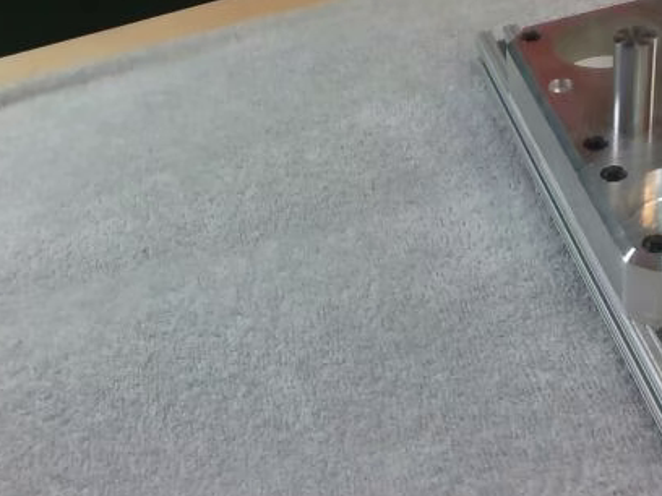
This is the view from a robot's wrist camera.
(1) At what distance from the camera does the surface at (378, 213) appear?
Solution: 19.3 in
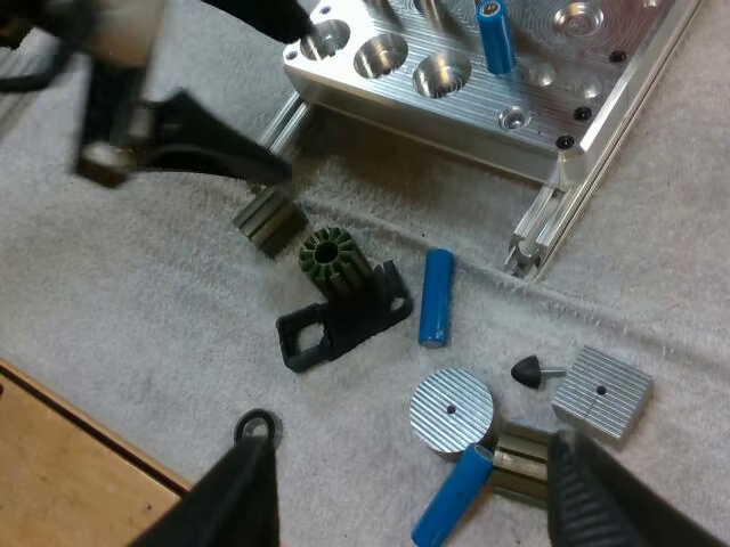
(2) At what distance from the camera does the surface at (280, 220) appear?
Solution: 19.1 in
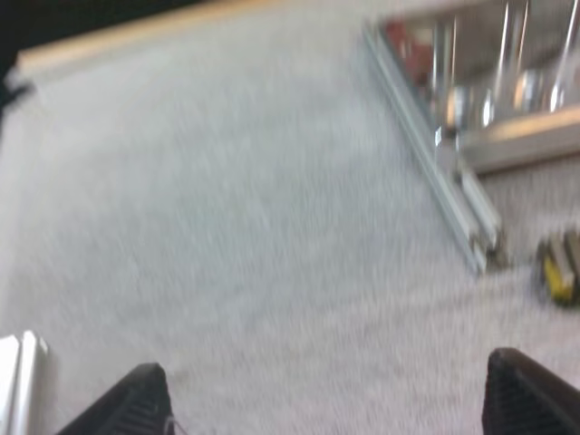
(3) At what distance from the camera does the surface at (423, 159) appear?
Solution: 16.7 in
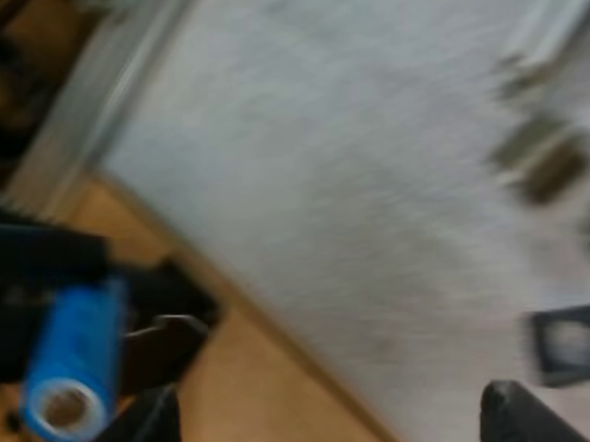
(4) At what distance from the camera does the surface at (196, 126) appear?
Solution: 22.7 in
